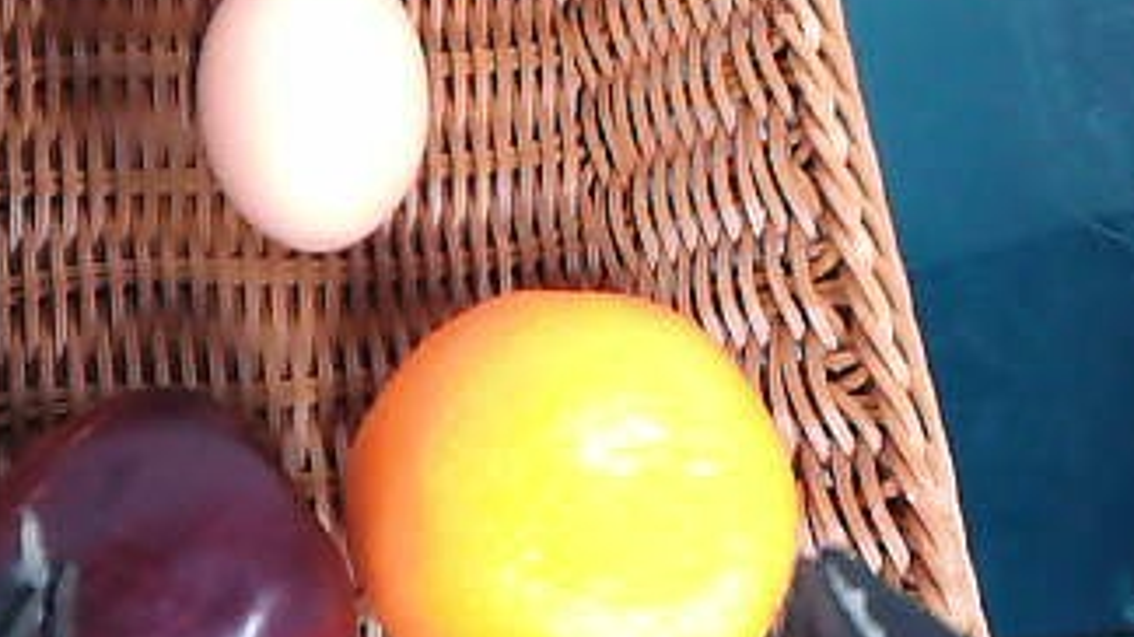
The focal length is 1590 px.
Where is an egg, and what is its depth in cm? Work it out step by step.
Position in the image: (313, 92)
Opposite edges: (197, 101), (428, 101)
Size in the image = 428 − 197 = 231 px
Real size ≈ 4.3 cm
Distance from the camera = focal length × real size ÷ size in the image = 1590 × 4.3 ÷ 231 = 29.6 cm
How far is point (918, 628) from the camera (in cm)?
11.2
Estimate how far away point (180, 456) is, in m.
0.24
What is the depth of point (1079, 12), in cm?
40.5
